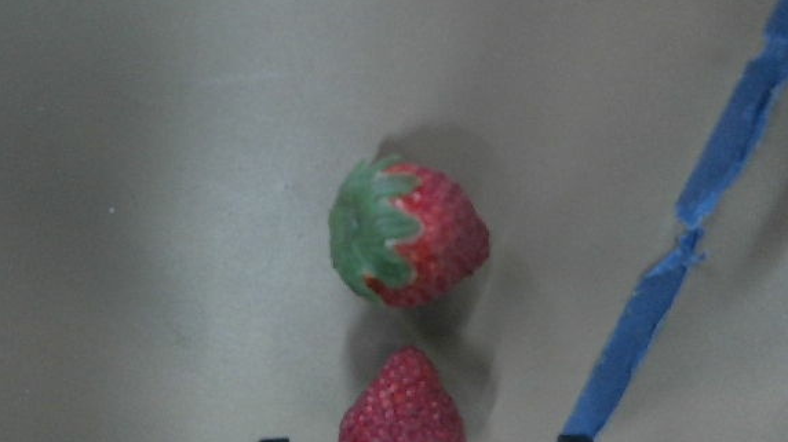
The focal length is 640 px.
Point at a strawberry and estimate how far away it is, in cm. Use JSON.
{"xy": [401, 435], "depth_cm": 14.9}
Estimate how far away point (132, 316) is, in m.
0.171
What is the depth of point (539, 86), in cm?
13.7
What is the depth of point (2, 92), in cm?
15.3
